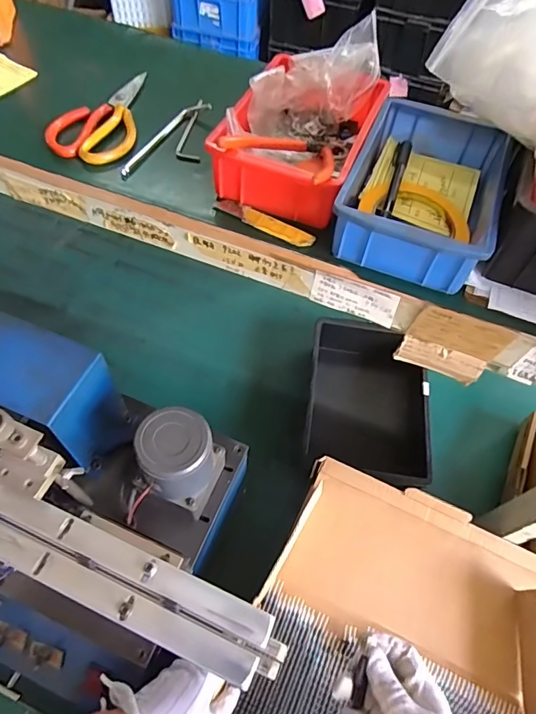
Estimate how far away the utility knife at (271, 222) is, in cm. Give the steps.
Edge pixels: (215, 202), (313, 245)
True span parallel to the image plane ≈ 10.2 cm
Span in pixels = √((313 − 215)² + (245 − 202)²) = 107 px
Focal length ≈ 470 px
Depth = focal length × true span / span in pixels = 470 × 10.2 / 107 = 44.8 cm
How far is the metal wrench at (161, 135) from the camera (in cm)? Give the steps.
Edge pixels: (125, 180), (207, 103)
True span parallel to the image plane ≈ 12.1 cm
Span in pixels = √((207 − 125)² + (180 − 103)²) = 112 px
Depth = focal length × true span / span in pixels = 470 × 12.1 / 112 = 50.8 cm
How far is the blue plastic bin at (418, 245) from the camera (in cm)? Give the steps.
Edge pixels: (450, 111), (397, 278)
True span parallel to the image plane ≈ 16.6 cm
Span in pixels = √((450 − 397)² + (278 − 111)²) = 175 px
Depth = focal length × true span / span in pixels = 470 × 16.6 / 175 = 44.6 cm
